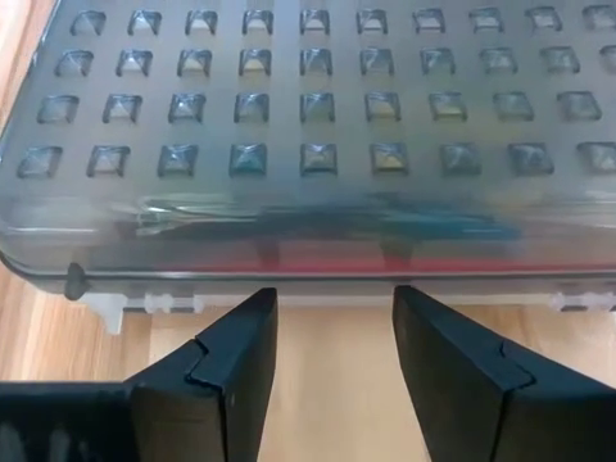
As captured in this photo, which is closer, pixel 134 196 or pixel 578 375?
pixel 578 375

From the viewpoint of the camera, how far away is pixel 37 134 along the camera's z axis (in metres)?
0.12

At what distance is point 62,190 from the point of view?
0.11m

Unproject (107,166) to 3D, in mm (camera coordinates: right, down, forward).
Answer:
(-54, -18, 111)

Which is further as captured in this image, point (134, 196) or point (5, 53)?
point (5, 53)

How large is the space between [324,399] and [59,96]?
0.406 ft

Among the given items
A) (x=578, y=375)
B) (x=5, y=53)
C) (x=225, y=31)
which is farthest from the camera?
(x=5, y=53)

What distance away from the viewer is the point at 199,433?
1.92 inches

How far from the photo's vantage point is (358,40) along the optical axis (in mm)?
132

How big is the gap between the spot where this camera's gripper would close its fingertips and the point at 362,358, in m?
0.04

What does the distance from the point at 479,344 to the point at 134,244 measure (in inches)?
3.33

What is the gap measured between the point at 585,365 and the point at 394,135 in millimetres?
102

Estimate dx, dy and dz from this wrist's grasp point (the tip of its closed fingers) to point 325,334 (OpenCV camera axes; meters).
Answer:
(-0.002, 0.015, 0.034)

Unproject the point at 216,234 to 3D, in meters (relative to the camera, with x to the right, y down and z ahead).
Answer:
(-0.024, 0.001, 0.106)

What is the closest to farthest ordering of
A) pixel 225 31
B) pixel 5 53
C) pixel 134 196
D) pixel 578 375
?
pixel 578 375 → pixel 134 196 → pixel 225 31 → pixel 5 53

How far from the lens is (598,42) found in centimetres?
13.1

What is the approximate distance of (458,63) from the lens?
12.7 centimetres

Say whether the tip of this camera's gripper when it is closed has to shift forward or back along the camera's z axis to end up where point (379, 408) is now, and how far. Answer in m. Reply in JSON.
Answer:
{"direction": "forward", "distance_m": 0.023}

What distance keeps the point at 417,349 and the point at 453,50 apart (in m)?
0.09

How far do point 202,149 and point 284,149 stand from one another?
0.89 inches

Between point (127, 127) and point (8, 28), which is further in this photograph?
point (8, 28)

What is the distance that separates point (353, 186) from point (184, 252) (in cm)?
4.7

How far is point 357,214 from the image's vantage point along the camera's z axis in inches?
4.13

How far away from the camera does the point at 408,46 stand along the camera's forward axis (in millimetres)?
130

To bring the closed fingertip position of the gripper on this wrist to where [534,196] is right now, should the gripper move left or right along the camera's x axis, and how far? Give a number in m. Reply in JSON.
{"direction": "right", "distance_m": 0.049}

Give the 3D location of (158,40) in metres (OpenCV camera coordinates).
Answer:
(-0.048, -0.062, 0.133)

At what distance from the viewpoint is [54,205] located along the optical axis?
10.6 cm
